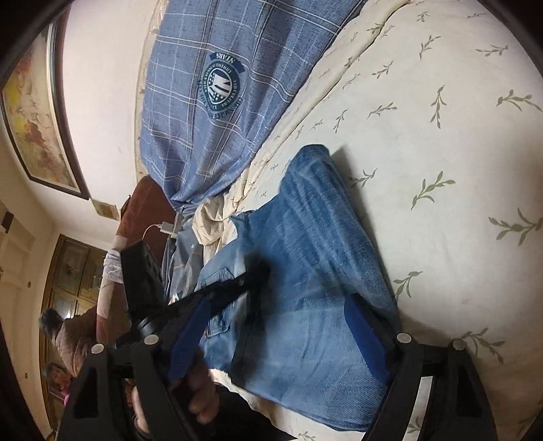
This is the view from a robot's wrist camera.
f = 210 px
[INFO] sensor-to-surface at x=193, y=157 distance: 0.58 meters
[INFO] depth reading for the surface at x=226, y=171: 0.55 meters
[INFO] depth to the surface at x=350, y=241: 0.12 meters
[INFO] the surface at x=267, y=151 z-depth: 0.41 meters
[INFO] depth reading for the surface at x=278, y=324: 0.18 meters
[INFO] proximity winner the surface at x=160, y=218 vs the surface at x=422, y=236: The surface at x=422, y=236
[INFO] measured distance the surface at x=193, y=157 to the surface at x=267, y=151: 0.30 meters
